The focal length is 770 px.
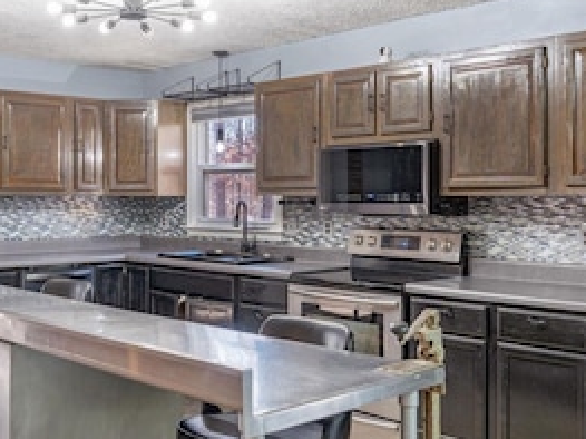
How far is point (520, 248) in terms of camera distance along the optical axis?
448cm

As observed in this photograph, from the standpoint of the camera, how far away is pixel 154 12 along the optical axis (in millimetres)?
3808

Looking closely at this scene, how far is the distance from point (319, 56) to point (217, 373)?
401 centimetres

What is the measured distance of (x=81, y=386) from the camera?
101 inches

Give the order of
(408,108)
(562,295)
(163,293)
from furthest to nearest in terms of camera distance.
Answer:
(163,293), (408,108), (562,295)

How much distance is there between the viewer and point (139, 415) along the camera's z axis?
9.01ft

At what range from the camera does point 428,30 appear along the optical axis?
482 centimetres

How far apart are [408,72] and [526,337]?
1.62m

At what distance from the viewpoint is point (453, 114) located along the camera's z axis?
14.4ft

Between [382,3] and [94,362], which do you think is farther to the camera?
[382,3]

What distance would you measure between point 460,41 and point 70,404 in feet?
10.5

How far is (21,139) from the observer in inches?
211

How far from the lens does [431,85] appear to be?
4457 millimetres

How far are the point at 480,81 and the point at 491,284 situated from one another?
3.48 ft

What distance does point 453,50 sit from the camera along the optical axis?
4704 millimetres

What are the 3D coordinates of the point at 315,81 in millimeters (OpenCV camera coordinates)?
(122, -875, 4954)

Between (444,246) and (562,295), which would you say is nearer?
(562,295)

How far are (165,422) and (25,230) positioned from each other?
3481 millimetres

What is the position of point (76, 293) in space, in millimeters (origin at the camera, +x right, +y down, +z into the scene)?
(-1069, 365, 3698)

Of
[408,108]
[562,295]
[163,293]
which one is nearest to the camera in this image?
[562,295]

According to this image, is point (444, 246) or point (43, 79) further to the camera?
point (43, 79)

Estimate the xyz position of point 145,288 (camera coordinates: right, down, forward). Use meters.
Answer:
(-1.08, 0.51, 5.56)

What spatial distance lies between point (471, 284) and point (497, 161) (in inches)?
25.5
